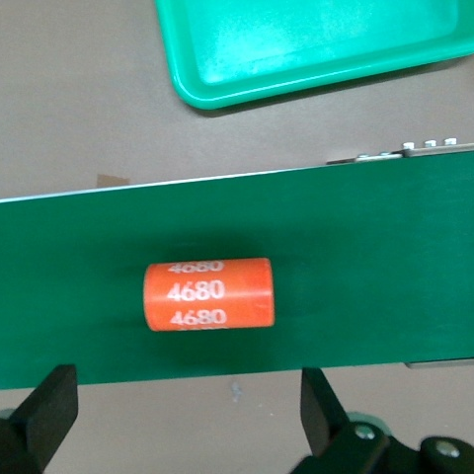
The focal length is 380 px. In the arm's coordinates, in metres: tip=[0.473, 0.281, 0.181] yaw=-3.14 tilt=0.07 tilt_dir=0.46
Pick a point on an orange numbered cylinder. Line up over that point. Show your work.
Orange numbered cylinder: at (208, 293)
Where the gripper would land: (216, 273)
Gap right in the picture: about 0.005 m (measured in the arm's xy plane; from this camera angle, the point appears left of the landing spot)
Gap up in the picture: about 0.029 m (measured in the arm's xy plane; from this camera angle, the point appears below the landing spot)
Picture right, in the arm's axes = (cos(yaw), sin(yaw)) = (cos(-3.14), sin(-3.14)) = (-1.000, -0.002)
Picture up, in the arm's axes = (-sin(yaw), cos(yaw)) = (0.002, -1.000)
Move = gap right * picture right + gap up * picture up = 0.005 * (-1.000, -0.002) + 0.029 * (0.002, -1.000) = (-0.005, -0.029) m
New position = tip + move = (0.473, 0.281) + (-0.005, -0.029) = (0.468, 0.252) m
Length of the move = sqrt((-0.005)^2 + (-0.029)^2) = 0.029 m
Lined up before moving (within 0.02 m)? 0.029 >= 0.02, so no
